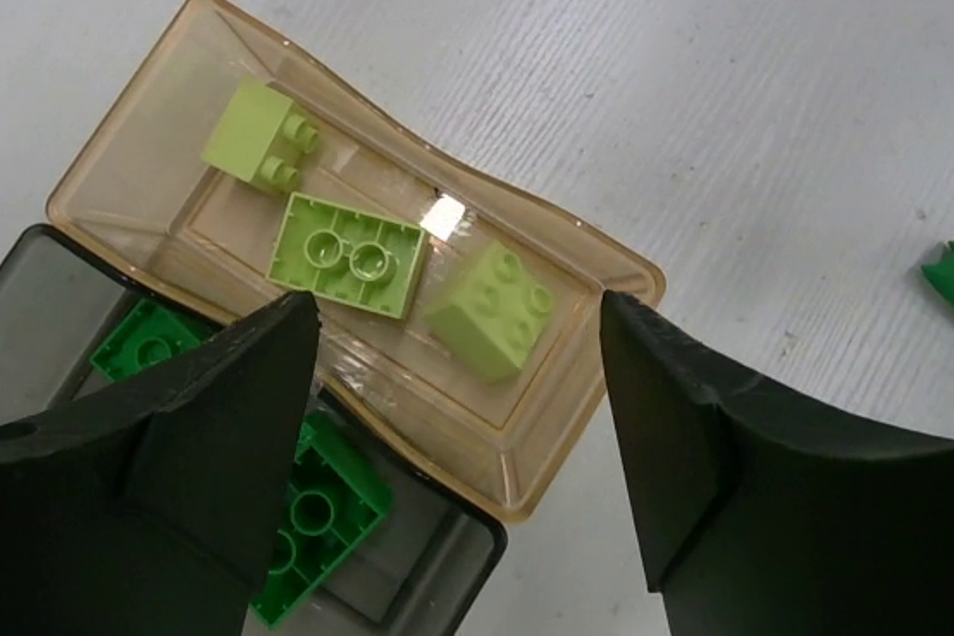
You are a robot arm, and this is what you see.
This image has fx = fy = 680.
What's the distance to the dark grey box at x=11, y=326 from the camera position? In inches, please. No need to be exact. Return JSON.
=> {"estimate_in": 8}
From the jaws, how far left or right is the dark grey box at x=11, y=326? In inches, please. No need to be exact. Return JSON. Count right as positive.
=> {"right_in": -5}
